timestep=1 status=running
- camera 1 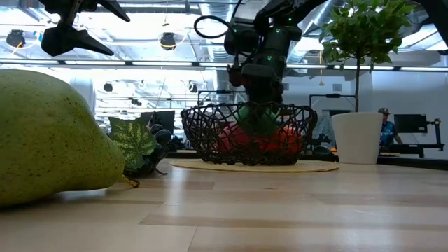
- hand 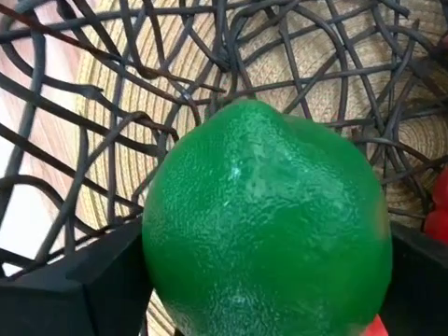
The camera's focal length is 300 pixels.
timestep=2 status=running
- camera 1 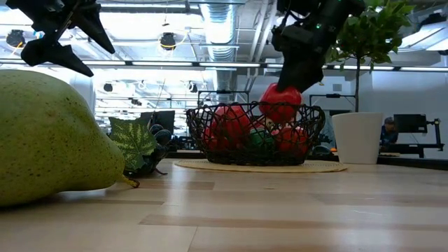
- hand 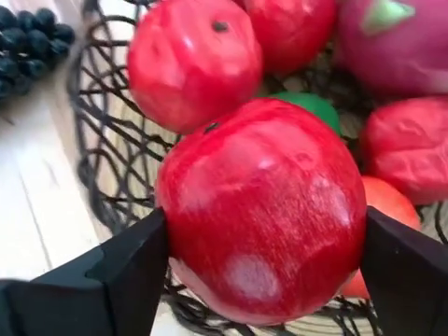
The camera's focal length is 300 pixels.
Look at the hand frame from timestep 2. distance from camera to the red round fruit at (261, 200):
86 millimeters
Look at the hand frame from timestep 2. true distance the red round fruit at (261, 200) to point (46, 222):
246 millimeters
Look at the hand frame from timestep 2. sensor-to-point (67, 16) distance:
308 millimeters
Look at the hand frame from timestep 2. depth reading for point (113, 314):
65 millimeters
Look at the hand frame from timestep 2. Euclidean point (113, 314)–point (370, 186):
156 millimeters
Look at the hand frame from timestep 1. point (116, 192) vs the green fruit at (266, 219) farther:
point (116, 192)
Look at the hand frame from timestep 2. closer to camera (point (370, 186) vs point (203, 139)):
point (203, 139)
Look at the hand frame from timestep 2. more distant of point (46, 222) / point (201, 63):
point (46, 222)
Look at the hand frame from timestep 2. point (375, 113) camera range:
193 millimeters
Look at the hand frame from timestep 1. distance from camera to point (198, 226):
70 millimeters
